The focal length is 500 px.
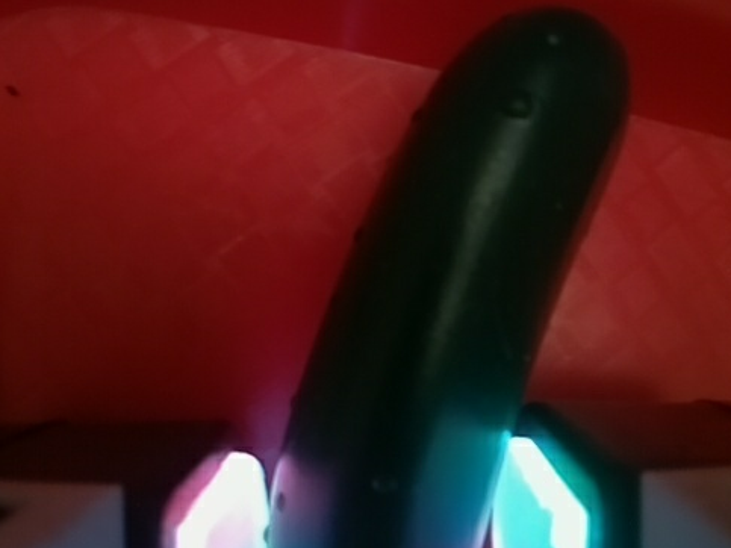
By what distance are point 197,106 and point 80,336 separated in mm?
41

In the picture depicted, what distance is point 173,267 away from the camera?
8.0 centimetres

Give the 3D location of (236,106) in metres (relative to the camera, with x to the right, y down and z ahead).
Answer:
(-0.021, -0.027, 0.080)

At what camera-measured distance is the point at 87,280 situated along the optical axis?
0.257 ft

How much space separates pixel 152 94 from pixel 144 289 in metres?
0.03

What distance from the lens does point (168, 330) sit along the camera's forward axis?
0.263ft

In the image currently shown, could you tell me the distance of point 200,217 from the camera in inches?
3.15

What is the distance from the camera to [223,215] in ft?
0.26

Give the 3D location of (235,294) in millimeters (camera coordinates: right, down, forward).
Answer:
(-21, 3, 81)

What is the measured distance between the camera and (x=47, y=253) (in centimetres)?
7.7

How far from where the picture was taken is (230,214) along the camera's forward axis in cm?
8.0

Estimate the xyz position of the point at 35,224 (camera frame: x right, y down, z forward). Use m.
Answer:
(-0.053, -0.008, 0.077)

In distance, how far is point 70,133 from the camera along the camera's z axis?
7.7 centimetres

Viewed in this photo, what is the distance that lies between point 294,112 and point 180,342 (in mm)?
42

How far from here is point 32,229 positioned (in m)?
0.08

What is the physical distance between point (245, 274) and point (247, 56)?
35 millimetres
